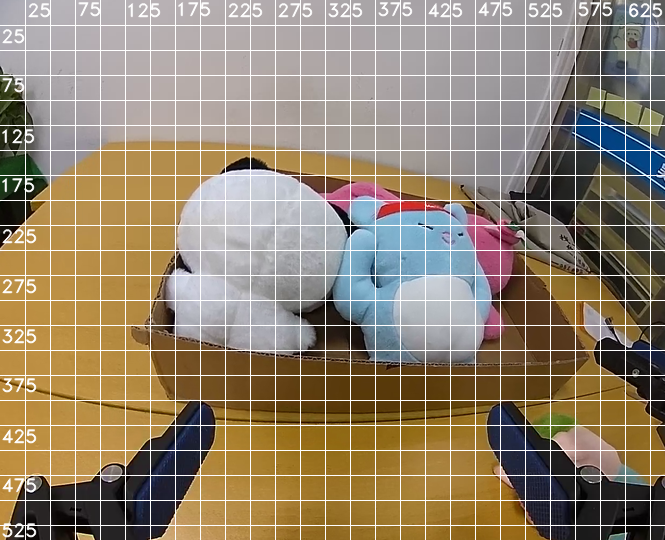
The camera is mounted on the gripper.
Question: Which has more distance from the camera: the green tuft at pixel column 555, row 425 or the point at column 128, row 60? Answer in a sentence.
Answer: The point at column 128, row 60 is further.

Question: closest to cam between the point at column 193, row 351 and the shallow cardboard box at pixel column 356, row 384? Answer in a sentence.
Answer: The point at column 193, row 351 is nearer the lens.

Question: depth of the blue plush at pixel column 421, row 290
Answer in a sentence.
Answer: The depth is 25.6 centimetres.

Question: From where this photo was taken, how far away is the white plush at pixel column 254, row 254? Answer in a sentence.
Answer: Its depth is about 23.3 centimetres.

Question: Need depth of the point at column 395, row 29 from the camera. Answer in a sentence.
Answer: The camera is 62.9 centimetres from the point at column 395, row 29.

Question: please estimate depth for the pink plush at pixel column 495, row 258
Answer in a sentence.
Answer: Its depth is about 35.0 centimetres.

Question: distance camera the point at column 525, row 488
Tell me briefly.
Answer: Depth: 6.5 centimetres.

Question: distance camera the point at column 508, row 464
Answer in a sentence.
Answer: The point at column 508, row 464 sits about 7.9 centimetres away.

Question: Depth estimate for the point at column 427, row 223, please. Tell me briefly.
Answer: About 27.7 centimetres.

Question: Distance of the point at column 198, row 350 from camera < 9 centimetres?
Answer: no

